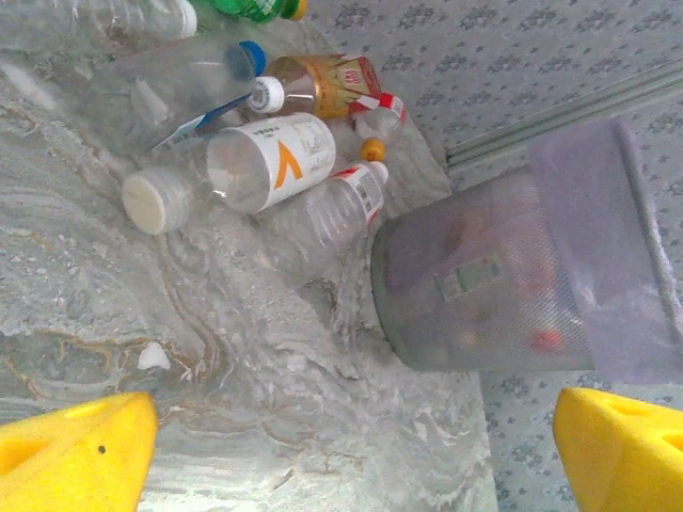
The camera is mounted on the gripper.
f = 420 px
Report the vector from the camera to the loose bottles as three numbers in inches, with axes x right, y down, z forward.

-2.3, -2.7, 11.9

